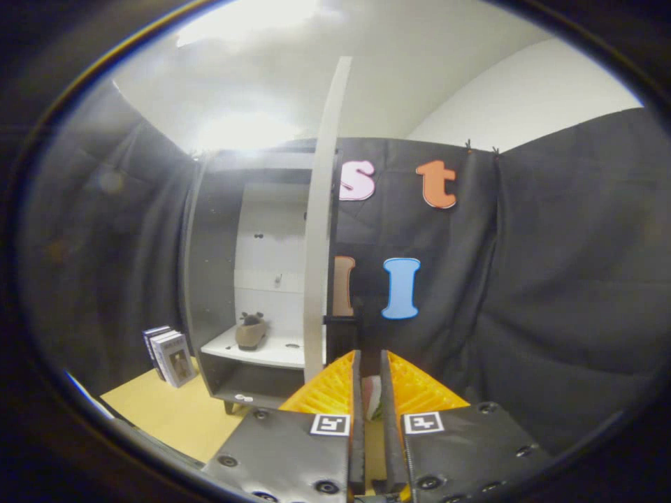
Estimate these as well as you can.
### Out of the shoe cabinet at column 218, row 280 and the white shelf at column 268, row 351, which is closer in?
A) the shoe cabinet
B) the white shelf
B) the white shelf

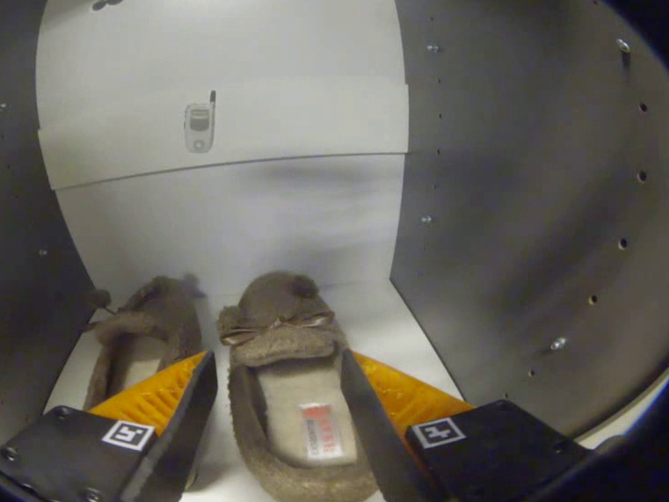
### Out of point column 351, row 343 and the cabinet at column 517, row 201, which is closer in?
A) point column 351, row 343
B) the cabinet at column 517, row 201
B) the cabinet at column 517, row 201

